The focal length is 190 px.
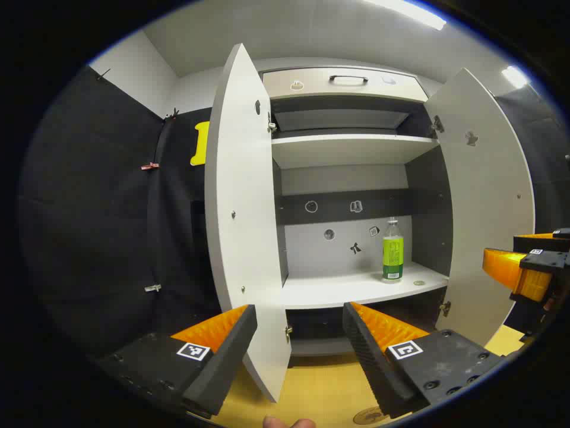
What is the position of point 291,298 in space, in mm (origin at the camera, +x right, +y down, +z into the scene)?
(15, 252, 454)

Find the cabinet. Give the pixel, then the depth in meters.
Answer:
(347, 288), 0.489 meters

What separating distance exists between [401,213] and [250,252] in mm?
636

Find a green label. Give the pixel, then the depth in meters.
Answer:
(392, 250), 0.466 meters

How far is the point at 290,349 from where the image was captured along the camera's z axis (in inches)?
15.91

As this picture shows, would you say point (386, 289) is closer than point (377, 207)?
Yes

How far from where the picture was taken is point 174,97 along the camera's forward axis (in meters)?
0.986

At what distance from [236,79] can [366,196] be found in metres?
0.613

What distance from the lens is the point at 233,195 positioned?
21.7cm

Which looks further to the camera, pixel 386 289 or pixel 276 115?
pixel 276 115

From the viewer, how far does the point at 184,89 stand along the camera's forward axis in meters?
0.996

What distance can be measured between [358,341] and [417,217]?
0.668 meters

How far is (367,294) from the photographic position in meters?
0.421

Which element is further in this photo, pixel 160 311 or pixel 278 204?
pixel 160 311

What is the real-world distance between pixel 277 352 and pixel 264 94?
66.6 cm

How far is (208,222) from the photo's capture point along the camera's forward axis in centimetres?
17.8

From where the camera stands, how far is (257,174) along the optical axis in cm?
32.7

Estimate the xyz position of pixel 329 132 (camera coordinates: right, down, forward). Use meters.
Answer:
(0.172, -0.368, 0.673)

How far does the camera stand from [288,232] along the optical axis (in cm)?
70.2
